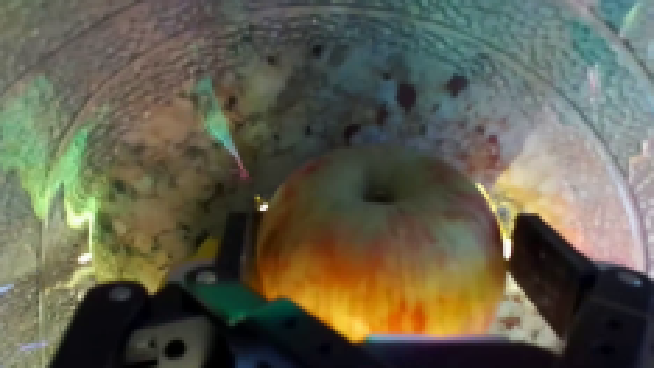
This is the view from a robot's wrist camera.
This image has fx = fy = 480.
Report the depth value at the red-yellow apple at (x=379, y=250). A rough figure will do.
Close to 5 inches.
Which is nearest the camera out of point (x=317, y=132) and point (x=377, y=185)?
Closer: point (x=377, y=185)
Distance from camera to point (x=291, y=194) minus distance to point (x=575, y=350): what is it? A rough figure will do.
Approximately 3 inches.
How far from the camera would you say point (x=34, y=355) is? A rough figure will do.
Depth: 7 inches.
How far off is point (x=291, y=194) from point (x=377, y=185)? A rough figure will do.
I'd say 1 inch.
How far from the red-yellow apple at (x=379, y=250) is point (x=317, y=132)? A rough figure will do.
Around 3 inches, point to point.
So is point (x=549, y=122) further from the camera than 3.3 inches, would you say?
yes
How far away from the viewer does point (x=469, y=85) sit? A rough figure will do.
Its depth is about 8 inches.
